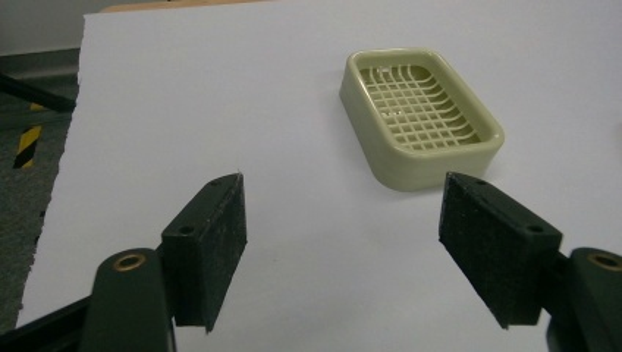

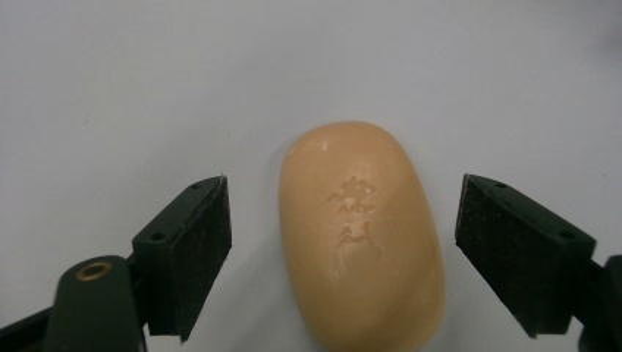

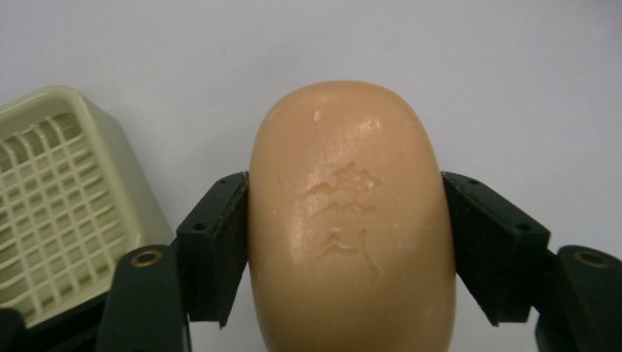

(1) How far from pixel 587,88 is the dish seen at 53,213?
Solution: 31.7 cm.
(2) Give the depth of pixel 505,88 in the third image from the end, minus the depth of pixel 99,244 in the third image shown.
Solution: 13.9 cm.
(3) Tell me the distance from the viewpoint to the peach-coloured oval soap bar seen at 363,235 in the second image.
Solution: 11.3 cm.
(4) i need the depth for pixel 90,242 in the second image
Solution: 14.4 cm.
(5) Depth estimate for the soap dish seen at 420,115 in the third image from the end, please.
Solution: 24.4 cm.
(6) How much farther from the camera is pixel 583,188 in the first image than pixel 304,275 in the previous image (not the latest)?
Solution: 11.1 cm.
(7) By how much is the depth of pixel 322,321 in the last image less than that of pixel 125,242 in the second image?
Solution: 7.1 cm.
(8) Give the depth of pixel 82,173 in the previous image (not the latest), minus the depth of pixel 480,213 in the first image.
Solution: 7.4 cm.
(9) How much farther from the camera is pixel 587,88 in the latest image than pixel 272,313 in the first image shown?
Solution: 3.3 cm.
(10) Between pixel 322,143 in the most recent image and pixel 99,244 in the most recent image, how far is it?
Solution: 13.8 cm.
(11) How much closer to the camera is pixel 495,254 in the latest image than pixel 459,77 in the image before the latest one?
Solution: 9.0 cm.
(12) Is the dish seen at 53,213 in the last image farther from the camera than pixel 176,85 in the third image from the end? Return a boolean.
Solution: False
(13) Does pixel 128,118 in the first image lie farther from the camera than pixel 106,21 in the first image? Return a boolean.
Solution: False
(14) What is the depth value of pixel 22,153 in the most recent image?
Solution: 17.6 cm.
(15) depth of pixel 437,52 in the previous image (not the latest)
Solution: 16.8 cm.
